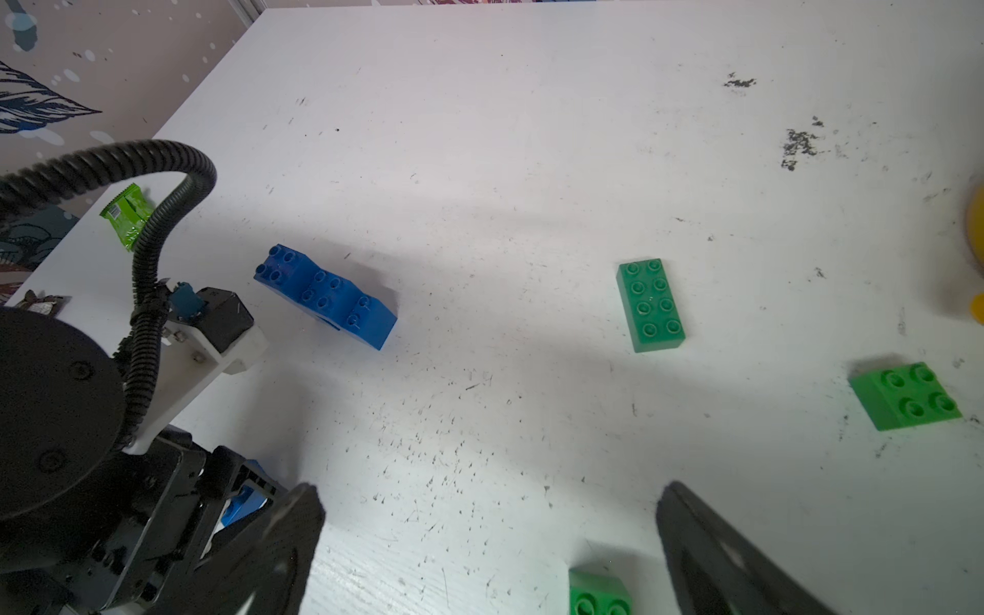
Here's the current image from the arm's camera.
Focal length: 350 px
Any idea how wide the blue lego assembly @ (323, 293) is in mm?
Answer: 33
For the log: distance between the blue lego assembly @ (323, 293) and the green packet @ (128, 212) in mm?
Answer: 373
